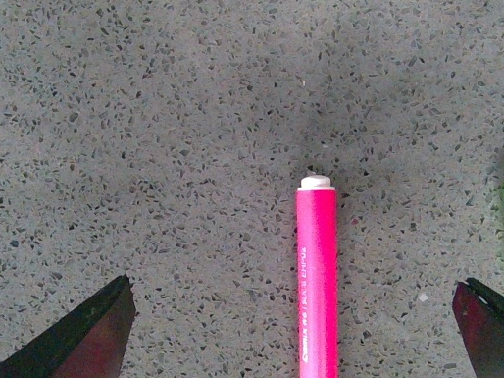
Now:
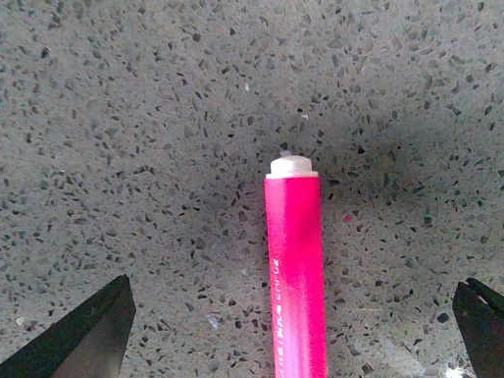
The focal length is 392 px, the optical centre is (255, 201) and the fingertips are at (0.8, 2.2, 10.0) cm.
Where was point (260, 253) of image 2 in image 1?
[290, 245]
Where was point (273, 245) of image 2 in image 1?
[300, 240]
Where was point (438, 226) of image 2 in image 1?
[421, 229]
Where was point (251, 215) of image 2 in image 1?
[284, 217]
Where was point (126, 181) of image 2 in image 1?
[193, 189]
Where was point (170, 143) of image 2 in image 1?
[227, 163]
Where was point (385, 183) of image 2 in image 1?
[383, 197]
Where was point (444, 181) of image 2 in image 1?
[425, 197]
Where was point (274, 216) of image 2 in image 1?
[302, 217]
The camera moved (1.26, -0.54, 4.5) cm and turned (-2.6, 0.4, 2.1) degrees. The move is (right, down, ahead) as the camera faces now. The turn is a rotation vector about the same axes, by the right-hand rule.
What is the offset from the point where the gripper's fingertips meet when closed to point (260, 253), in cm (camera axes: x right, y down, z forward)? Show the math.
Same point in image 1: (290, 245)
Lens distortion: small
Without the rotation = (290, 245) rotated by (2.6, -0.4, -2.1) degrees = (288, 226)
Parallax in x = 288 - 260 = 28 px
Pixels from centre = 288 - 255 = 33 px
Depth = (focal length · move right - pixels from centre · move ahead) / parallax = (392 · 1.26 - 33 · 4.5) / 28 = (493.92 - 148.5) / 28 = 345.42 / 28 = 12.3 cm
Right of the camera = (x - centre x) · depth / focal length = (260 - 255) · 12.3 / 392 = 0.2 cm
Down from the camera = (y - centre y) · depth / focal length = (253 - 201) · 12.3 / 392 = 1.6 cm
From the fingertips = (right, down, depth) - fingertips = (0.2, 1.6, 12.3) - (0.8, 2.2, 10.0) = (-0.6, -0.6, 2.3) cm
Between the fingers? no
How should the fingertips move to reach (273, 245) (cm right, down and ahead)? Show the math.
Same point in image 1: (300, 240)
Lens distortion: small
Without the rotation = (300, 240) rotated by (2.6, -0.4, -2.1) degrees = (298, 220)
Parallax in x = 298 - 273 = 25 px
Pixels from centre = 298 - 255 = 43 px
Depth = (focal length · move right - pixels from centre · move ahead) / parallax = (392 · 1.26 - 43 · 4.5) / 25 = (493.92 - 193.5) / 25 = 300.42 / 25 = 12.0 cm
Right of the camera = (x - centre x) · depth / focal length = (273 - 255) · 12.0 / 392 = 0.6 cm
Down from the camera = (y - centre y) · depth / focal length = (245 - 201) · 12.0 / 392 = 1.3 cm
From the fingertips = (right, down, depth) - fingertips = (0.6, 1.3, 12.0) - (0.8, 2.2, 10.0) = (-0.2, -0.9, 2.0) cm
Between the fingers? no
